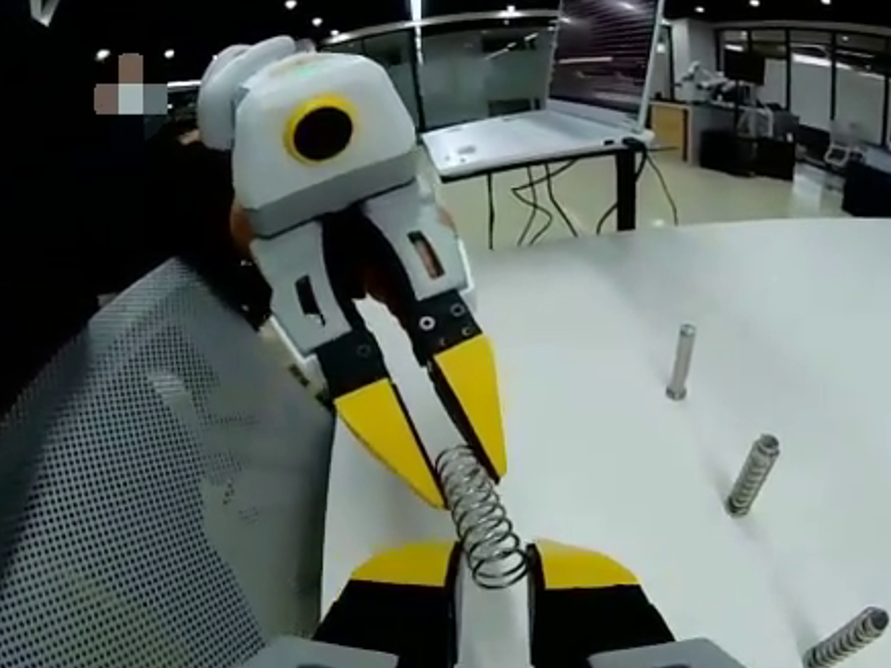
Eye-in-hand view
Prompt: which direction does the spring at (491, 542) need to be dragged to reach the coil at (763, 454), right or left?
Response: right

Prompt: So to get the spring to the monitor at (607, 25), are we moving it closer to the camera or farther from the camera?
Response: farther

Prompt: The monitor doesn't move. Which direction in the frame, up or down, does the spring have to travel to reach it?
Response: up

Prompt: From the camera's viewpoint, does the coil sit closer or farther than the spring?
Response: farther

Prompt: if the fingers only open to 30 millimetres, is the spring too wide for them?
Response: no

